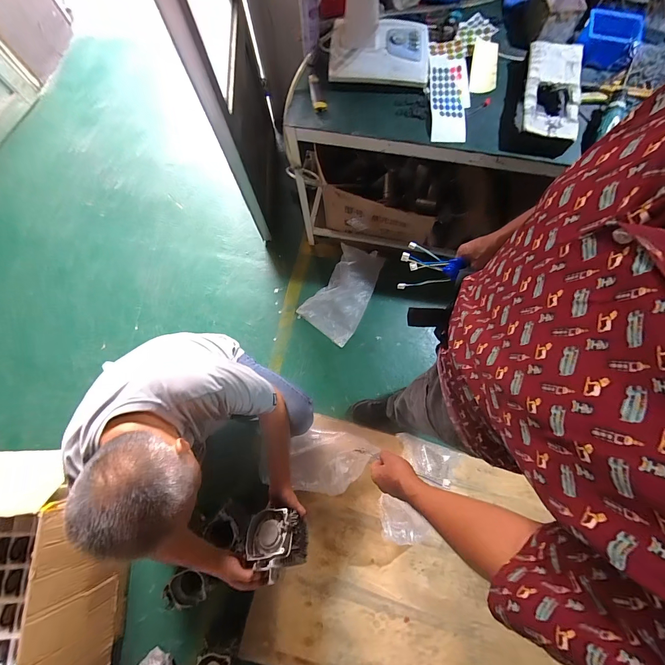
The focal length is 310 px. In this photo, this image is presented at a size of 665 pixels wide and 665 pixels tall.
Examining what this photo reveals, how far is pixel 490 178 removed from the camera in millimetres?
1383

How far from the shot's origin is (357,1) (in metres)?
0.94

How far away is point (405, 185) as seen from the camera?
4.592ft

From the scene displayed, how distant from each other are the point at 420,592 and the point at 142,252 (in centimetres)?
196.6

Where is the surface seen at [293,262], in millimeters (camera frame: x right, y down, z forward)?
(-210, -378, 1688)

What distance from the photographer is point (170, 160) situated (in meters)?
1.85

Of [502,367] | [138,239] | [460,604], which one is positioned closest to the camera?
[502,367]

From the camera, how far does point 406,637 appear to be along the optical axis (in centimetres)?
106.6

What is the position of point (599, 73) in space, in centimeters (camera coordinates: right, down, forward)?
(84.9, -82.4, 99.0)

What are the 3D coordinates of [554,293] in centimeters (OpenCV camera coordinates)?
(17.2, -3.0, 24.1)

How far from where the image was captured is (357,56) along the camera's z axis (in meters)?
0.94

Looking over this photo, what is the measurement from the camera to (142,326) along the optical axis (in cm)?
155.4

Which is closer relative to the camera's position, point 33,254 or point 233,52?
point 233,52

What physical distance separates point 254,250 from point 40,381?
1.23m

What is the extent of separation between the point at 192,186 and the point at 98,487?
1710 millimetres

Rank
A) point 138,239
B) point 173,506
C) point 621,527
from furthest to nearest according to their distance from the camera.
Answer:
1. point 138,239
2. point 173,506
3. point 621,527

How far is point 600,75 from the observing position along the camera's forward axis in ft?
3.26

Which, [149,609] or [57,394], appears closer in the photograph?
[149,609]

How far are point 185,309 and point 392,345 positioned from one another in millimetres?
1044

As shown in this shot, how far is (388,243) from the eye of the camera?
58.65 inches

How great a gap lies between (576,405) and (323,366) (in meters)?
1.28

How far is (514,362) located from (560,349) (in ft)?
0.14

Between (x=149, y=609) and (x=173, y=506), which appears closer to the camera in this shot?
(x=173, y=506)
